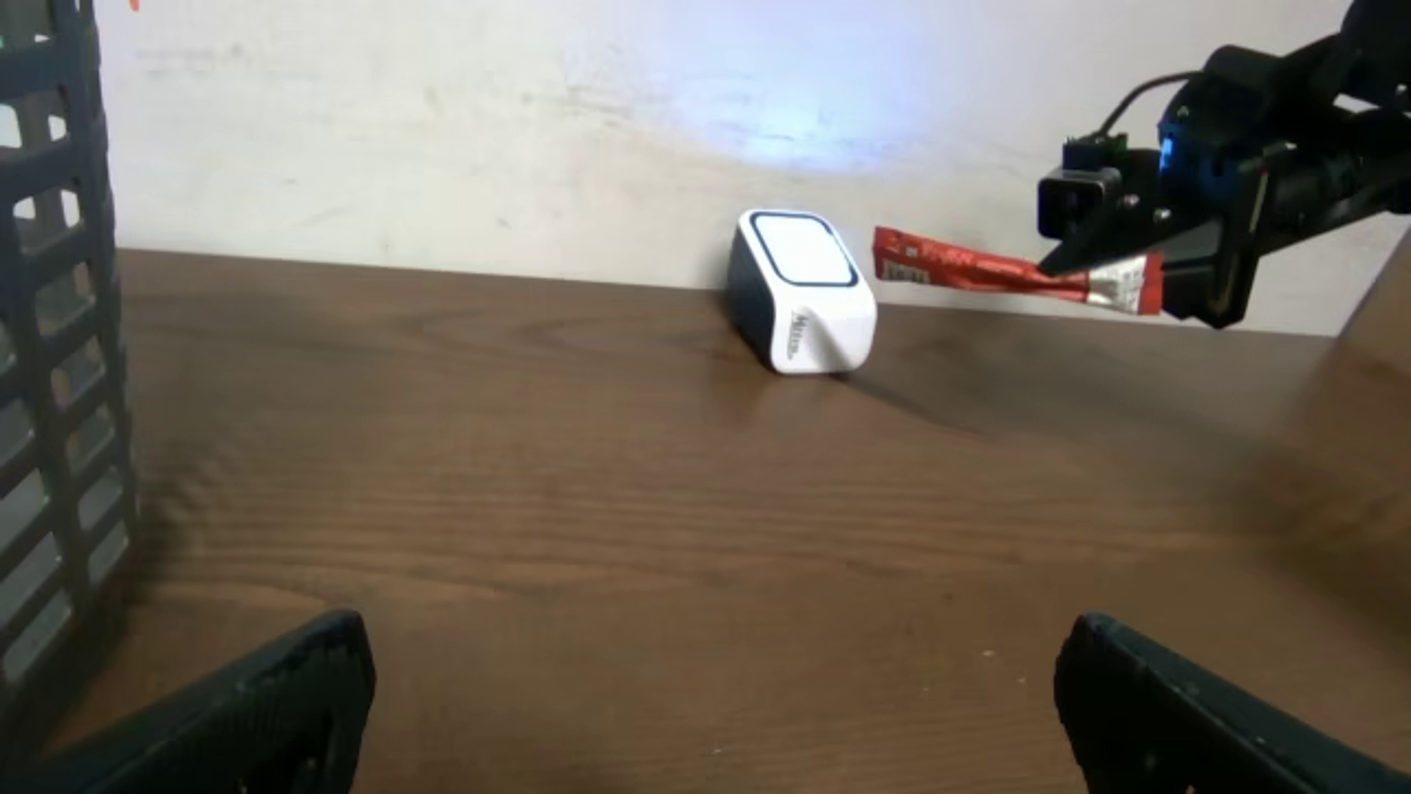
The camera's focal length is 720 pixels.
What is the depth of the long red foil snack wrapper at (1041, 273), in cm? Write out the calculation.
Actual size ≈ 14.2 cm
Edge pixels: (876, 258), (1160, 285)
Size in pixels = √((1160 - 876)² + (285 - 258)²) = 285 px
Distance = focal length × actual size / size in pixels = 720 × 14.2 / 285 = 35.9 cm
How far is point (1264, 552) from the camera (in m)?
0.45
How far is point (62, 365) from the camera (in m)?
0.21
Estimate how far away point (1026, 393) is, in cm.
59.0
